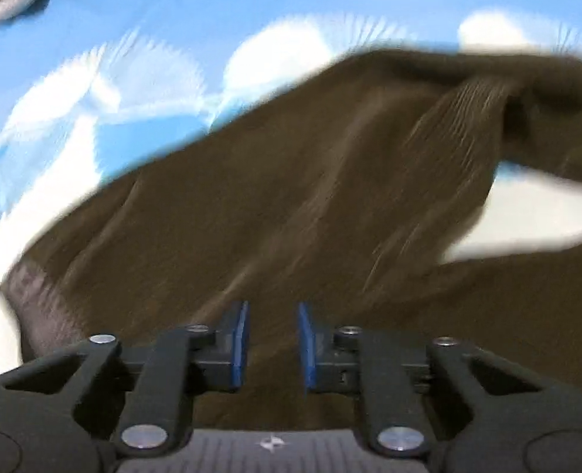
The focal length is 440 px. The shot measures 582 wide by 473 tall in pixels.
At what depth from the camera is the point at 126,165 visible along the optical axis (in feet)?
1.370

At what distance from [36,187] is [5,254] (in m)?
0.084

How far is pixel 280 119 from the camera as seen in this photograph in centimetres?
41.4

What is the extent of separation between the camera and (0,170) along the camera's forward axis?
0.425 metres

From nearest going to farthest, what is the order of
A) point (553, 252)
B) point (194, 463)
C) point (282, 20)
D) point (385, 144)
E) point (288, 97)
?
1. point (194, 463)
2. point (553, 252)
3. point (385, 144)
4. point (288, 97)
5. point (282, 20)

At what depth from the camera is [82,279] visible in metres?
0.328

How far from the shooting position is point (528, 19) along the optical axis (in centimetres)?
54.6

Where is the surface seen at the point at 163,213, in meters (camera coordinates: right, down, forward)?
(-0.109, -0.019, 0.363)

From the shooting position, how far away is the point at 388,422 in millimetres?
68

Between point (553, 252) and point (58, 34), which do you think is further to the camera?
point (58, 34)

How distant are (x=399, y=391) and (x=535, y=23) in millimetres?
687

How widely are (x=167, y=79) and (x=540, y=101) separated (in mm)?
426

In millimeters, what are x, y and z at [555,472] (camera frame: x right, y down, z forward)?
(39, 36, 49)

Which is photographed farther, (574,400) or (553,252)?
(553,252)

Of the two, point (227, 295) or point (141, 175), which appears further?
point (141, 175)

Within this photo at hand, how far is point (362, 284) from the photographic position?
0.314 metres

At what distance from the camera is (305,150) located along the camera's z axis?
1.267 feet

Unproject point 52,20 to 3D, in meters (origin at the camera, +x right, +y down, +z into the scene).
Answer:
(-0.422, -0.376, 0.615)

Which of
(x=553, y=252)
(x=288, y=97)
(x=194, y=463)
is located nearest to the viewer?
(x=194, y=463)

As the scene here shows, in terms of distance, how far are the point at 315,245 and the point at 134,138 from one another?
0.241 meters

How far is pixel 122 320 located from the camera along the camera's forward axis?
0.315 meters

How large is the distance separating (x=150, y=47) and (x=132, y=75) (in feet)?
0.201

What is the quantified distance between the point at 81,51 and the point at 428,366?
63.8cm
